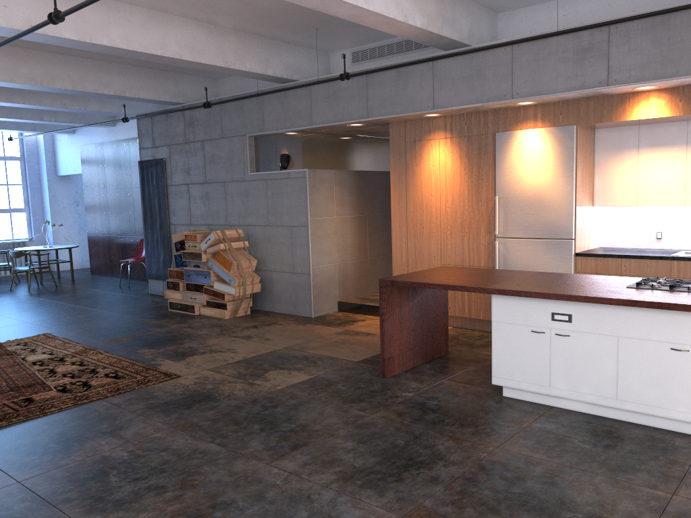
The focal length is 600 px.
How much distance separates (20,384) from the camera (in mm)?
5761

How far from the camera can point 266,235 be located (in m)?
9.16

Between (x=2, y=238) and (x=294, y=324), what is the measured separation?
35.9 ft

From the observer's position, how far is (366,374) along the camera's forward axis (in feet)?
19.2

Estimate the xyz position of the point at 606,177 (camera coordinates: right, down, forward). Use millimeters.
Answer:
(2715, -1097, 6896)

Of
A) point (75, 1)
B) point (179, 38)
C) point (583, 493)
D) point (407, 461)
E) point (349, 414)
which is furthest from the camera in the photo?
point (179, 38)

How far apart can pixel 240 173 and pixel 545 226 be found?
490cm

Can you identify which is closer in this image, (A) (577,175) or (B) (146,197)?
(A) (577,175)

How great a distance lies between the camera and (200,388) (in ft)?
18.3

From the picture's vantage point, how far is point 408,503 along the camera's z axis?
339 cm

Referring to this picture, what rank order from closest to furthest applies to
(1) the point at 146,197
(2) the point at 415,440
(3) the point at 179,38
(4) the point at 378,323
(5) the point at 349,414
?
1. (2) the point at 415,440
2. (5) the point at 349,414
3. (3) the point at 179,38
4. (4) the point at 378,323
5. (1) the point at 146,197

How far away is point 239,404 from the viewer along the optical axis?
16.8 ft

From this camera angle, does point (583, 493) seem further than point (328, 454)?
No

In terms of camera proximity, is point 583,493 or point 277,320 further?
point 277,320

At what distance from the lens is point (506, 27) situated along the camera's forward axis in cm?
746

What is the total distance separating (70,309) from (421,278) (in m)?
7.00

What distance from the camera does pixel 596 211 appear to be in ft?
23.4

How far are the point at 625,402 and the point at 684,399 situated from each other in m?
0.41

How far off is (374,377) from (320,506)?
7.94ft

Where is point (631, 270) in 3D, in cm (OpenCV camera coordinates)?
(276, -2, 631)

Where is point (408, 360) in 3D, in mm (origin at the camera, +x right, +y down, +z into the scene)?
(378, 887, 5989)

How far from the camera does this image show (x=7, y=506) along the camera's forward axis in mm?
3475

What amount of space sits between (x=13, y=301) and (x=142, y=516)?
9.29m
